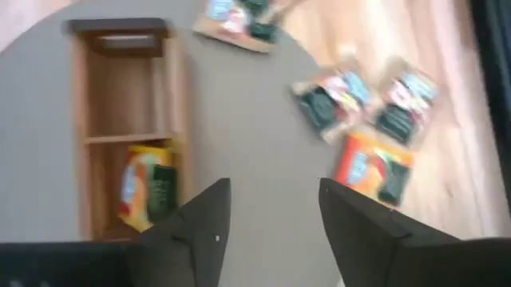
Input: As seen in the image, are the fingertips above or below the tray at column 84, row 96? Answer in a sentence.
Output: In the image, the fingertips are below the tray at column 84, row 96.
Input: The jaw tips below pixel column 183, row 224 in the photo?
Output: No.
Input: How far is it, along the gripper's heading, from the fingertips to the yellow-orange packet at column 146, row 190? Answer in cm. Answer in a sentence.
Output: The axial distance from the jaws to the yellow-orange packet at column 146, row 190 is 7.6 cm.
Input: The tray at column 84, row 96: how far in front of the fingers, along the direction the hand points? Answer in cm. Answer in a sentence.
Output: Looking down the gripper's axis, the fingertips are behind the tray at column 84, row 96 by 9.7 cm.
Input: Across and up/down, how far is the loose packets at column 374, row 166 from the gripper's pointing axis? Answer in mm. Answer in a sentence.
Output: The in-plane displacement from the gripper axis to the loose packets at column 374, row 166 amounts to 109 mm right and 54 mm down.
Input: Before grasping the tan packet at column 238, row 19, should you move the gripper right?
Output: no
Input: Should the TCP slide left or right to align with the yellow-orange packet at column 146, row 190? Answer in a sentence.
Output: To bring the tool in line with the yellow-orange packet at column 146, row 190, nudge it left.
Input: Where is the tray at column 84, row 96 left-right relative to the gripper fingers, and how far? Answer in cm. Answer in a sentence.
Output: The lateral shift required before the jaws line up with the tray at column 84, row 96 is 13.8 cm left.
